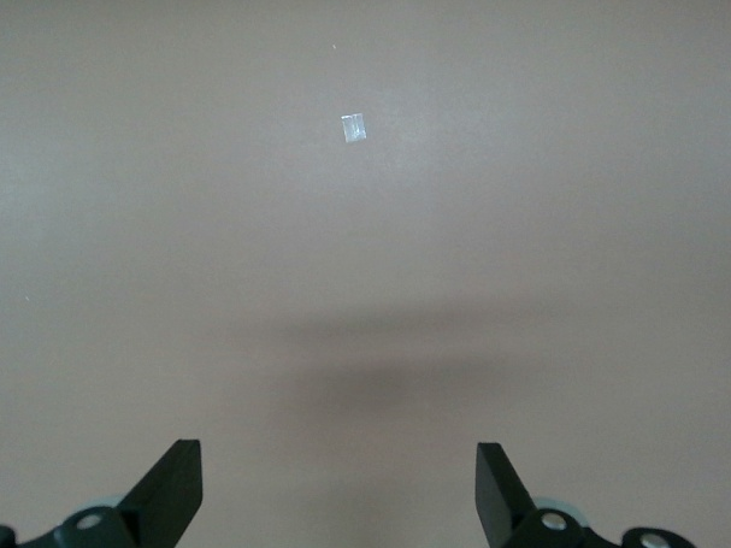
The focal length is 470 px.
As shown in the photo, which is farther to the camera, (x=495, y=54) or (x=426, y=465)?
(x=426, y=465)

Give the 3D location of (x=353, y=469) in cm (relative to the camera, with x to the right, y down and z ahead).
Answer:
(-1.6, 25.9, 61.6)

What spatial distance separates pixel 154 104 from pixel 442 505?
624 mm

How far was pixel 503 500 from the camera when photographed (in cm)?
11.4

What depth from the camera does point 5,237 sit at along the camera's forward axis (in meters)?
0.602

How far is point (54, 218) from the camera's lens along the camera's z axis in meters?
0.593

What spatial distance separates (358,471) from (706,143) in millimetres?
575

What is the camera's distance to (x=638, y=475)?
586 millimetres

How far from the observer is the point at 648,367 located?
22.17 inches

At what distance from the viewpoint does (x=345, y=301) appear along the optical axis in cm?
58.0

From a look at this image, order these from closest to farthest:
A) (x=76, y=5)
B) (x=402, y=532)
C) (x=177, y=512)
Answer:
1. (x=177, y=512)
2. (x=76, y=5)
3. (x=402, y=532)

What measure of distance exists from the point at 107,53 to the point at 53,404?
463mm

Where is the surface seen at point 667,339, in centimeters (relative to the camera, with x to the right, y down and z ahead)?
(36.5, 7.9, 55.6)

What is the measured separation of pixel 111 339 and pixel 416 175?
1.467 ft

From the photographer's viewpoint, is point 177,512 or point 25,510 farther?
point 25,510

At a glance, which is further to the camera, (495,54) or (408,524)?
(408,524)

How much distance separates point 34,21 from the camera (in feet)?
1.817

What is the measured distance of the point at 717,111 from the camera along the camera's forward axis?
511 millimetres

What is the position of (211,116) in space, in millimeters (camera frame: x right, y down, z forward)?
(-184, -188, 556)

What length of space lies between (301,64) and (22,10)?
0.339 meters

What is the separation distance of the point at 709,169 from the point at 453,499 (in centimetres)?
50.7

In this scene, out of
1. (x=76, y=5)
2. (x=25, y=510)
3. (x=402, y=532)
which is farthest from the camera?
(x=25, y=510)

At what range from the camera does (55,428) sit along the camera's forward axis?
641 millimetres
